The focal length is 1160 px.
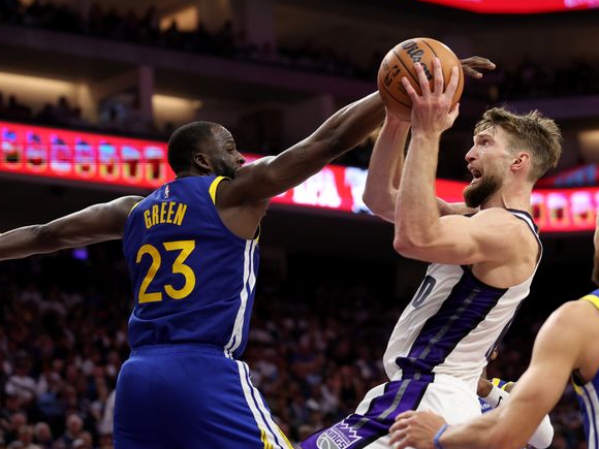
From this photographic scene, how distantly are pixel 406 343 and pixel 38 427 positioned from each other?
31.3 ft

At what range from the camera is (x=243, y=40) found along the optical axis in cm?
2633

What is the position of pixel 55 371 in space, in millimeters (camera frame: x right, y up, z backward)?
(-3239, -1945, -15272)

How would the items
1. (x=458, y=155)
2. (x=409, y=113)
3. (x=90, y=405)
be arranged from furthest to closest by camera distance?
(x=458, y=155), (x=90, y=405), (x=409, y=113)

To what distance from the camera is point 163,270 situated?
5.13 meters

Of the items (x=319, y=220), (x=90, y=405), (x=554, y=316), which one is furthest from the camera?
(x=319, y=220)

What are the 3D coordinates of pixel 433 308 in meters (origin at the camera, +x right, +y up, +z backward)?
(0.54, -0.33, -4.63)

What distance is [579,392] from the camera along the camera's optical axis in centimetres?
374

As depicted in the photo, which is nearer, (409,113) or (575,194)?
(409,113)

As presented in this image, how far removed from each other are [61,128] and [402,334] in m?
14.5

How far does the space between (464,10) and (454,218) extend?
2546 centimetres

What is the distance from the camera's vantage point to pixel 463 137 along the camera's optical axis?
94.5 feet

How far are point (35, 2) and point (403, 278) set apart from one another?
10.8 m

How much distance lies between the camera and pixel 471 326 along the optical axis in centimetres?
457

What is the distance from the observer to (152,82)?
23.5m

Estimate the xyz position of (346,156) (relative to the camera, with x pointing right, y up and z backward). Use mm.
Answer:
(906, 1314, -22290)

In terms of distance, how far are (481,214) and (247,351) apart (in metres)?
14.6

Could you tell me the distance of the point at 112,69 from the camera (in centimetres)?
2385

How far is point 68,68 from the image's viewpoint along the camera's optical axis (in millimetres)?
23760

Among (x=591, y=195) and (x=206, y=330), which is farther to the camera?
(x=591, y=195)

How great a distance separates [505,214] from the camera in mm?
4575

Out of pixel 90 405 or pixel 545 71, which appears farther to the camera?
pixel 545 71

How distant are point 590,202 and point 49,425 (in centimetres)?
1355
